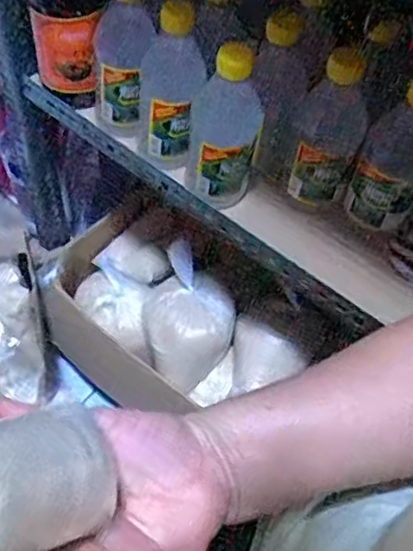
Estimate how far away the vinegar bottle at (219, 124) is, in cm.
56.7
